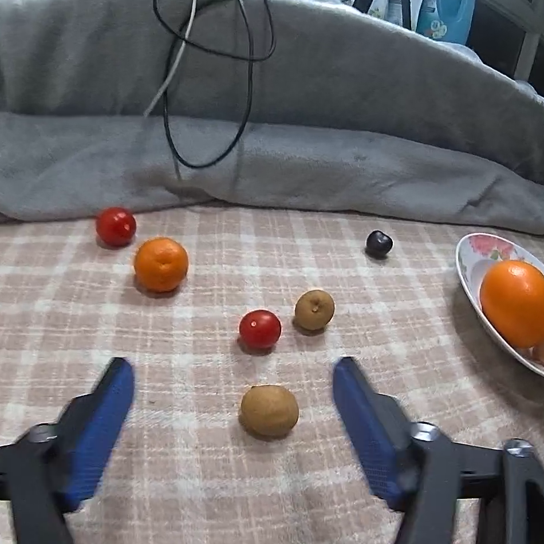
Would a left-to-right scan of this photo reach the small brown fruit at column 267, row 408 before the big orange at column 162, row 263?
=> No
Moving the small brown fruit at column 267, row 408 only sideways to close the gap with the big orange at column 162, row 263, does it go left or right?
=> Left
